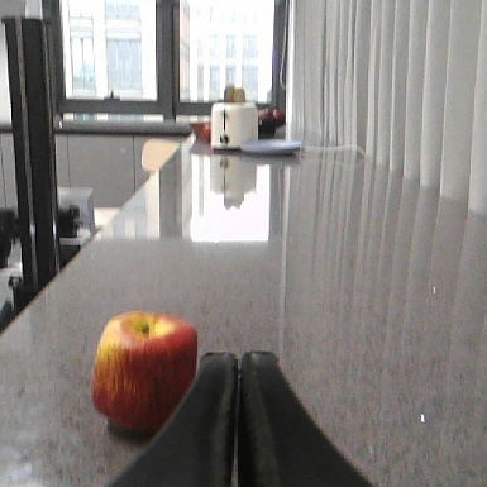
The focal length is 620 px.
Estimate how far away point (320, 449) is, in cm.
8.7
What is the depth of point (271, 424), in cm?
9.3
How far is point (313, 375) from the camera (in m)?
0.48
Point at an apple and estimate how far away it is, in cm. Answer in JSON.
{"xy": [144, 368], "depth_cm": 37.2}
